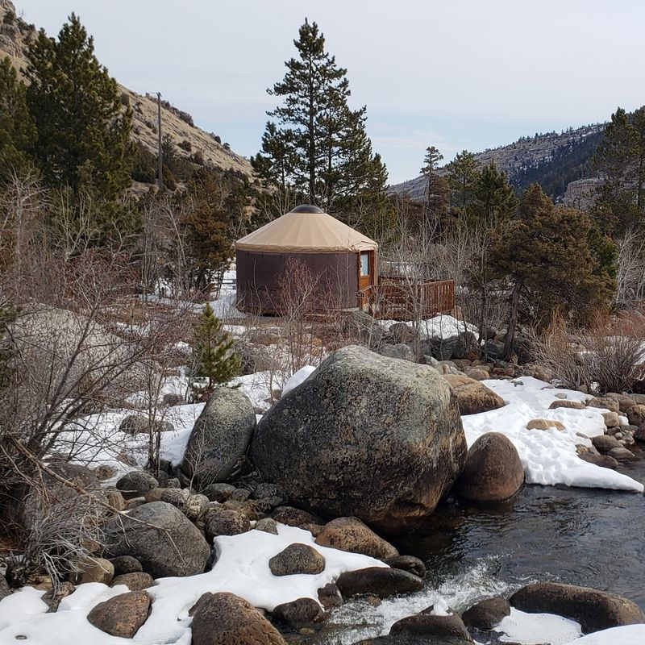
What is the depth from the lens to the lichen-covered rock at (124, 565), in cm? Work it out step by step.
Opposite edges: (113, 567), (140, 562)
Physical span across the line of sight ≈ 26.8 cm
Span in pixels = √((140 − 113)² + (567 − 562)²) = 27 px
Focal length ≈ 650 px
Distance = focal length × physical span / span in pixels = 650 × 26.8 / 27 = 645.2 cm
